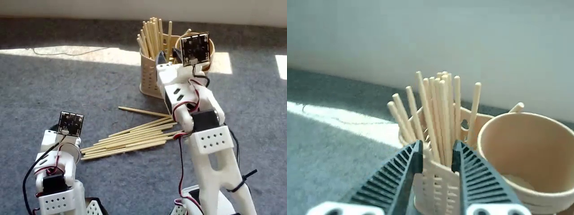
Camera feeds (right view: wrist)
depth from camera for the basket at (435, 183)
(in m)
The depth is 0.197 meters.
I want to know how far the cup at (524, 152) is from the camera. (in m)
Somewhere near 0.189 meters.
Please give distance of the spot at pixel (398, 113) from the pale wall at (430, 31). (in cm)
Roughly 25.5 centimeters in a straight line.
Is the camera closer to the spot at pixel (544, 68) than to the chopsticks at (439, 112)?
nope
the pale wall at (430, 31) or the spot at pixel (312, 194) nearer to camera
The spot at pixel (312, 194) is nearer the lens.
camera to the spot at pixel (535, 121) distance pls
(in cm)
It's roughly 17.0 centimeters from the lens.
